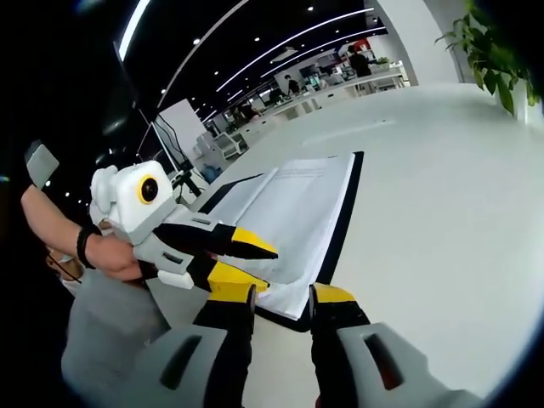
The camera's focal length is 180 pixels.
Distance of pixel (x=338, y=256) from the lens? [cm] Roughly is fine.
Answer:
~17 cm
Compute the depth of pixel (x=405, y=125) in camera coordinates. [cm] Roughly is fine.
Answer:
~31 cm
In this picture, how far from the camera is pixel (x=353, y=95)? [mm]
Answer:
~2059 mm
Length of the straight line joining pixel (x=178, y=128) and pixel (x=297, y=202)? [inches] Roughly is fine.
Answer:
~184 in
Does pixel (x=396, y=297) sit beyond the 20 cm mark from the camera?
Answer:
no
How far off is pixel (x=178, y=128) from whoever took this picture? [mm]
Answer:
~3666 mm
